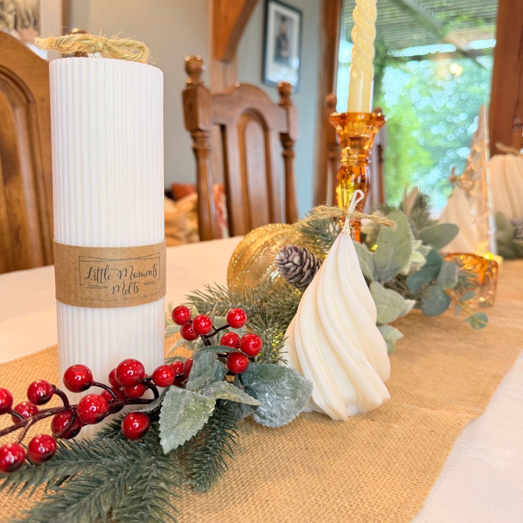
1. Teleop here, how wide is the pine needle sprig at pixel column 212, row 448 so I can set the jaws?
25 millimetres.
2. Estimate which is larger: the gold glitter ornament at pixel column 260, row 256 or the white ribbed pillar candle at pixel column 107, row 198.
The white ribbed pillar candle.
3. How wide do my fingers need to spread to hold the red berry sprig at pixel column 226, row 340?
48 millimetres.
